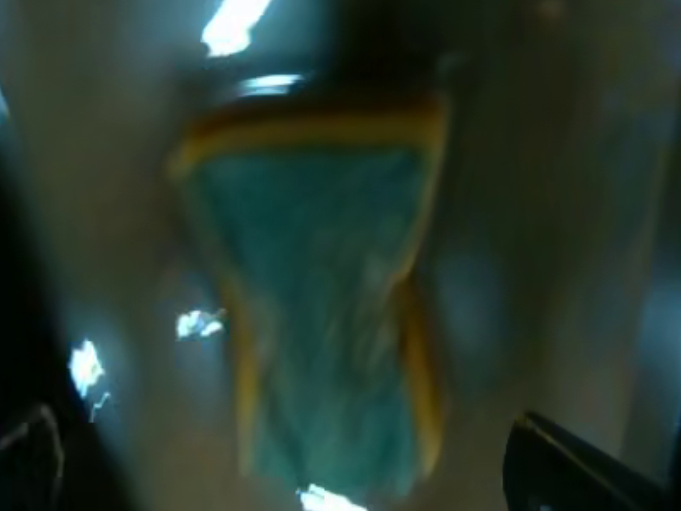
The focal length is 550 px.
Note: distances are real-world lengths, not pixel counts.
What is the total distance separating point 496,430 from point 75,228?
12.6cm

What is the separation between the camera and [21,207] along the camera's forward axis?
128mm

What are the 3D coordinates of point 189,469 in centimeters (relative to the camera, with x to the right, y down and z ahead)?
(-4.7, 6.7, 16.9)

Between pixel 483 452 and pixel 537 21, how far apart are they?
11.5 cm

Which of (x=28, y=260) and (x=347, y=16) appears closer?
(x=347, y=16)

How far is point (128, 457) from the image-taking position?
0.167m

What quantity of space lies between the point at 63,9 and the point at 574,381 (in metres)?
0.153

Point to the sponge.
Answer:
(326, 275)

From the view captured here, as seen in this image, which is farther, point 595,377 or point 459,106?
point 595,377

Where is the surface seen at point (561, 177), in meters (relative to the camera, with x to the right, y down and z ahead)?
(0.048, -0.017, 0.127)

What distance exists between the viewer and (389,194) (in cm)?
10.4

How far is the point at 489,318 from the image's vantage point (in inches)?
5.67

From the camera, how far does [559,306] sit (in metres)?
0.143

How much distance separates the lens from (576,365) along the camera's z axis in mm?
151

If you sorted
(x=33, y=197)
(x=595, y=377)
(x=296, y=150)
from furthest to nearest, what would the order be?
(x=595, y=377), (x=33, y=197), (x=296, y=150)

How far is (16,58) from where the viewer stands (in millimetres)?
112

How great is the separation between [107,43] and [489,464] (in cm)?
15.1

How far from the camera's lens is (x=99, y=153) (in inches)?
4.83
